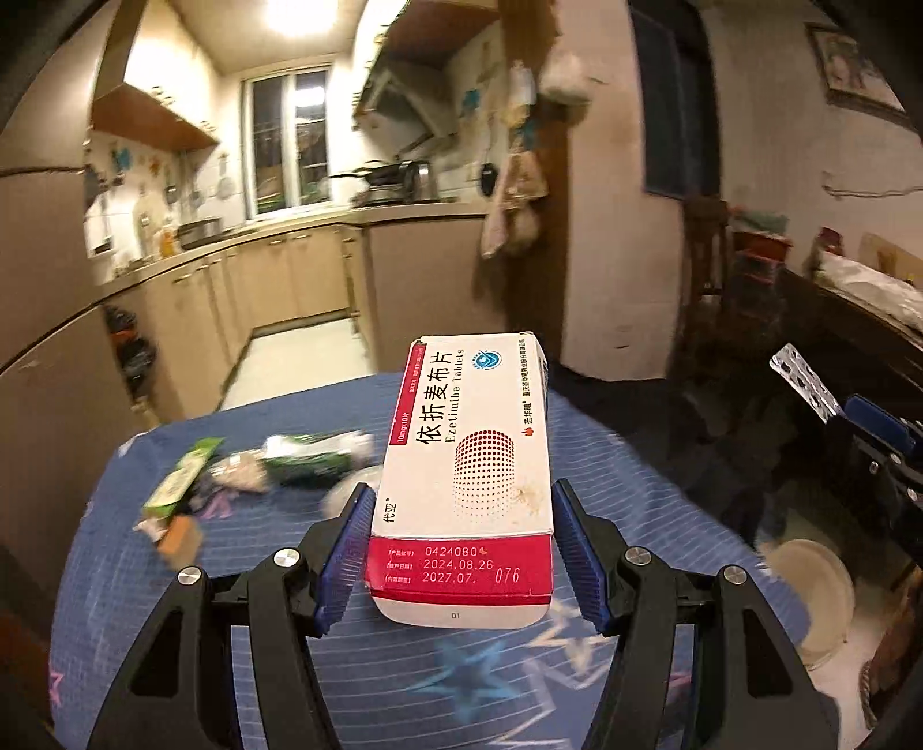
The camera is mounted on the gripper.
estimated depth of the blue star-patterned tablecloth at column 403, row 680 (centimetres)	18.6
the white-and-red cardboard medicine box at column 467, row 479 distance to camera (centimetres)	11.4
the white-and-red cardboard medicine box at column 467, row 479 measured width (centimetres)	5.8
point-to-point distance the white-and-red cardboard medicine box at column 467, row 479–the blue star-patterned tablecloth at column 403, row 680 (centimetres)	19.3
